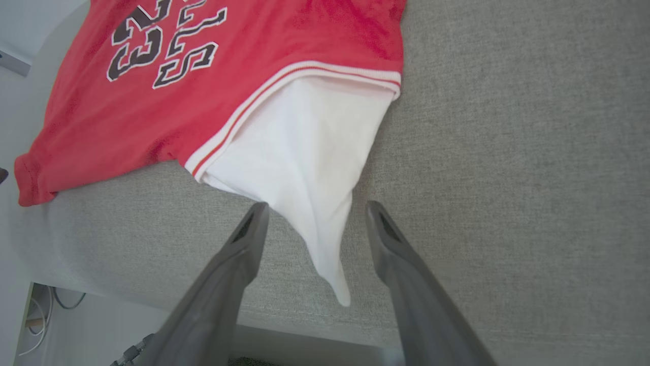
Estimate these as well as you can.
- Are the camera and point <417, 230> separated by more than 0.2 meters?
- No.
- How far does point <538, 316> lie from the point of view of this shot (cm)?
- 11.2 centimeters.
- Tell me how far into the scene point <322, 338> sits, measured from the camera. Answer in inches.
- 6.0 inches.
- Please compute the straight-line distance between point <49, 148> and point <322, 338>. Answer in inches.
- 13.6 inches.
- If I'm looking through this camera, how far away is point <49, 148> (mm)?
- 260 millimeters.
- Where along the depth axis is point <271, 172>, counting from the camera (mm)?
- 120 millimeters.
